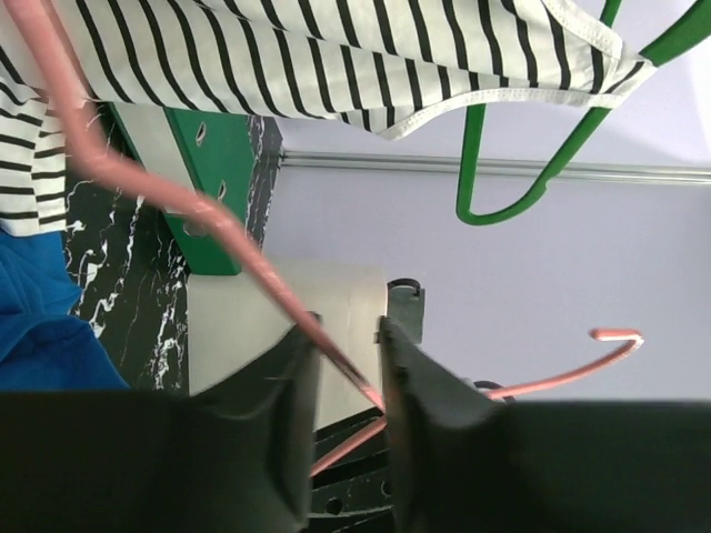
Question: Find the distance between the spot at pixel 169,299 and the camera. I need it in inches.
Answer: approximately 22.1 in

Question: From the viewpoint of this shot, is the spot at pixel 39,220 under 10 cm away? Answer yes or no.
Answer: no

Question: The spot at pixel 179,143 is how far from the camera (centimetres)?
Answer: approximately 44.5 cm

